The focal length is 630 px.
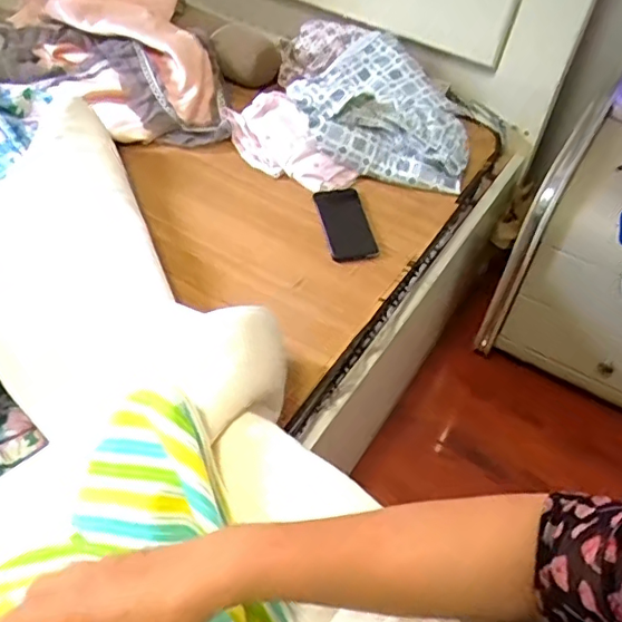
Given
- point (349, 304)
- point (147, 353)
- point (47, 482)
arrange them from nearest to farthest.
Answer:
point (47, 482), point (147, 353), point (349, 304)

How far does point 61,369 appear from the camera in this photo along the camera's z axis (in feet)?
2.517

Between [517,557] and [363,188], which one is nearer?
[517,557]

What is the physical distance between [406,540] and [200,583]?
123 millimetres

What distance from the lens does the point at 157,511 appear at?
534 millimetres

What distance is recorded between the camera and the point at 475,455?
3.841 feet

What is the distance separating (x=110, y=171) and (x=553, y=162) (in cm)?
77.5

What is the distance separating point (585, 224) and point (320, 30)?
615 mm

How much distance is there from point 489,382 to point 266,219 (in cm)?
65.8

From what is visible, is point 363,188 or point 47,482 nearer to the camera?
point 47,482

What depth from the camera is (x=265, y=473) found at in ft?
1.875

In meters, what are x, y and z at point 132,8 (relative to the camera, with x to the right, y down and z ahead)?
(-0.336, -0.568, 1.181)

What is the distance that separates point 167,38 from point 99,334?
63.8cm

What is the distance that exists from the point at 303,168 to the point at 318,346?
0.347 meters

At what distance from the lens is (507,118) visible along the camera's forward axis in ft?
3.895

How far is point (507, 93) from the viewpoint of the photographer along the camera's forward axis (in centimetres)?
115.0

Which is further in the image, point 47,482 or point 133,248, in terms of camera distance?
point 133,248

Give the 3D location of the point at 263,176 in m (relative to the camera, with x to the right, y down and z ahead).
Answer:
(-0.079, -0.225, 1.056)

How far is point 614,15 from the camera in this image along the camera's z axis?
123.0 centimetres

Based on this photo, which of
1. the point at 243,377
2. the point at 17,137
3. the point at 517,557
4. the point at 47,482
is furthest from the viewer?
the point at 17,137

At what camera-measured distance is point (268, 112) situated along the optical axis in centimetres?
110.3

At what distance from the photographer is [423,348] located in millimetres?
1198

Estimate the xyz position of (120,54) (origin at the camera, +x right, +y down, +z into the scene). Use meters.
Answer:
(-0.347, -0.469, 1.149)
